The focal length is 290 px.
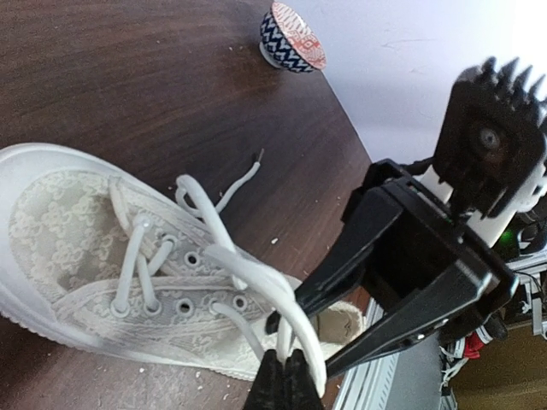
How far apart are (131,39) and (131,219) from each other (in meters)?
0.184

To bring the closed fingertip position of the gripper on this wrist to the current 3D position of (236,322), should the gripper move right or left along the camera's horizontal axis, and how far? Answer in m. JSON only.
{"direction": "left", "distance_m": 0.023}

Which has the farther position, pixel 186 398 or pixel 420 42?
pixel 420 42

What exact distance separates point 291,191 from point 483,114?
0.253 metres

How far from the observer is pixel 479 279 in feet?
0.330

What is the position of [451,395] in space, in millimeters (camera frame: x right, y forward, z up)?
(475, 592, -506)

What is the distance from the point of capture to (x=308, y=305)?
0.372 feet

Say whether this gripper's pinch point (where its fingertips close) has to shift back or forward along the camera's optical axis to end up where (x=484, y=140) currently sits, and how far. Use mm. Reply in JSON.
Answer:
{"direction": "back", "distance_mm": 20}

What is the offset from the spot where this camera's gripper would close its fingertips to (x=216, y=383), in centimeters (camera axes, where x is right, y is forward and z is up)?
(-4.7, 8.6, -6.9)

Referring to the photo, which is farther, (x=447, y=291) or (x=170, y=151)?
(x=170, y=151)

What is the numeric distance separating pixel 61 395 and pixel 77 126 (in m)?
0.164

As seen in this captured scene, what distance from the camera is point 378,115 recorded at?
558 mm

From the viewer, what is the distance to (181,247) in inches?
5.51

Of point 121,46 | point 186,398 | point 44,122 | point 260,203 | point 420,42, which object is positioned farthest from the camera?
point 420,42

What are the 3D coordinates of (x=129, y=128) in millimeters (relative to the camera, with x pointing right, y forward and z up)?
(-110, 184, 62)

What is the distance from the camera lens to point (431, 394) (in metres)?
0.521

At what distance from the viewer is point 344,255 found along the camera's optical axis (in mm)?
115

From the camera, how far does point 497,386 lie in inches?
58.32

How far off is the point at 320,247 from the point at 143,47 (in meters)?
0.280

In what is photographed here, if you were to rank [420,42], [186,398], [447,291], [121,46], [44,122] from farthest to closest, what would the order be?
[420,42], [121,46], [186,398], [44,122], [447,291]

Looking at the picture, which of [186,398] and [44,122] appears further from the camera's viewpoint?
[186,398]

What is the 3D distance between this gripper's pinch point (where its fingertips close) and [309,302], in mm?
28

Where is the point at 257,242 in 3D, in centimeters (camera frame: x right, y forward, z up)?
(-2.0, 25.4, -2.5)

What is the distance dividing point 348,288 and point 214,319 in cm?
6.8

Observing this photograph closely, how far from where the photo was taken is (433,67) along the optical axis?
0.464m

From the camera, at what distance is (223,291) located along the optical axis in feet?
0.462

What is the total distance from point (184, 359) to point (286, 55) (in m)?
0.336
